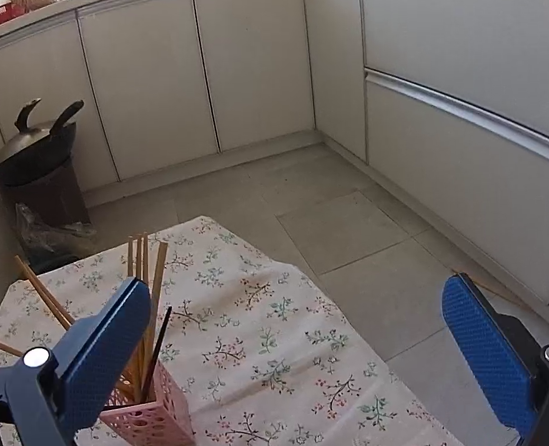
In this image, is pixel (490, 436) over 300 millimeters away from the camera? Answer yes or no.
yes
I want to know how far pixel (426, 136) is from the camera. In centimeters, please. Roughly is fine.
81 centimeters
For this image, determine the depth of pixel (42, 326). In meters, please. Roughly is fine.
0.48 meters
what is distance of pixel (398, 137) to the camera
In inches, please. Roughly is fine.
36 inches
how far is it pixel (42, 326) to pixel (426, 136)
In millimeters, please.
894 millimeters
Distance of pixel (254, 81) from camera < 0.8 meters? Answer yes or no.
no
